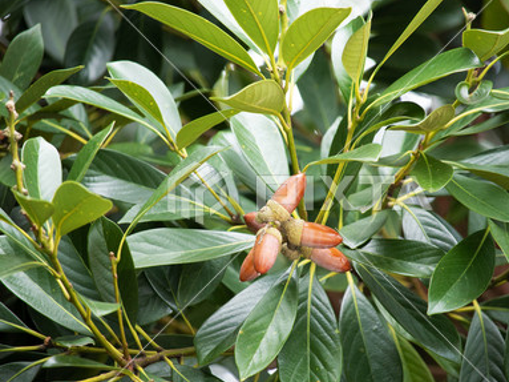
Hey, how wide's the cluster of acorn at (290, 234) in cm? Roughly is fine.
Side to side, the width of the cluster of acorn at (290, 234) is about 5cm.
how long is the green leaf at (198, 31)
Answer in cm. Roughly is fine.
The true length of the green leaf at (198, 31), not its pixel size, is 7cm.
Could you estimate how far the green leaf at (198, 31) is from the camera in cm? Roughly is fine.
The green leaf at (198, 31) is at a depth of 42cm.
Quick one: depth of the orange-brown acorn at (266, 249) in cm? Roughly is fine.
The orange-brown acorn at (266, 249) lies at roughly 42cm from the camera.
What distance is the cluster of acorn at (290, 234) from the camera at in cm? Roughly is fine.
The photo places the cluster of acorn at (290, 234) at a depth of 44cm.
